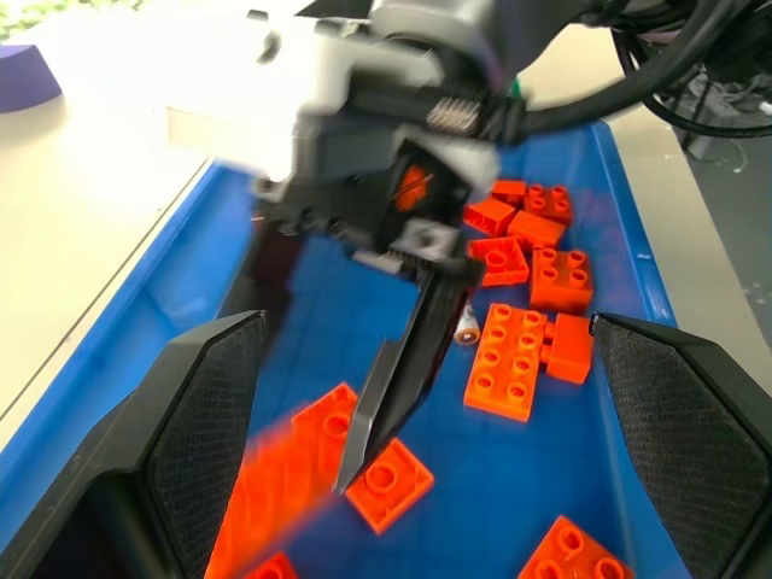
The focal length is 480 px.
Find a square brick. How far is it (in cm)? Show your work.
Pixel: (390, 484)
Edges: (362, 514), (418, 458)
Size in pixels = sqrt((418 - 362)^2 + (514 - 458)^2) = 79 px
True size: about 3.0 cm
Depth = focal length * true size / size in pixels = 480 * 3.0 / 79 = 18.2 cm
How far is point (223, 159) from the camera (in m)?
0.100
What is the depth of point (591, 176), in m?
0.272
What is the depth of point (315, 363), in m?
0.236
